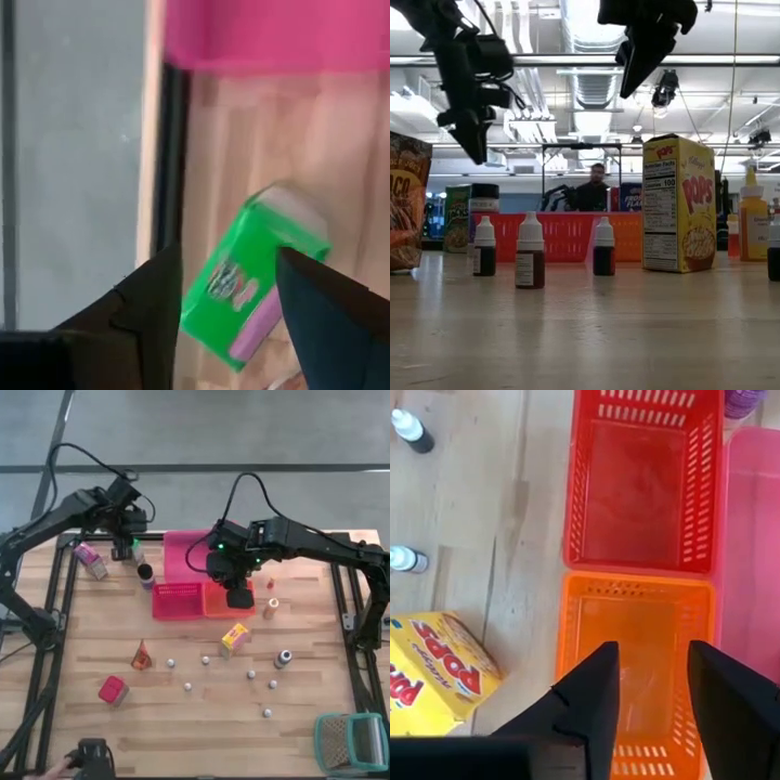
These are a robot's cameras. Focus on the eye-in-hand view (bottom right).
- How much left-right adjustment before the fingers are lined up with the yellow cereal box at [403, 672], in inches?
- From here, 4.9in to the left.
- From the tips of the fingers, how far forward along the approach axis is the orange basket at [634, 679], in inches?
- The orange basket at [634, 679] is 7.3in ahead.
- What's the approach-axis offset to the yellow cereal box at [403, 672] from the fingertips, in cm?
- Roughly 6.8cm.
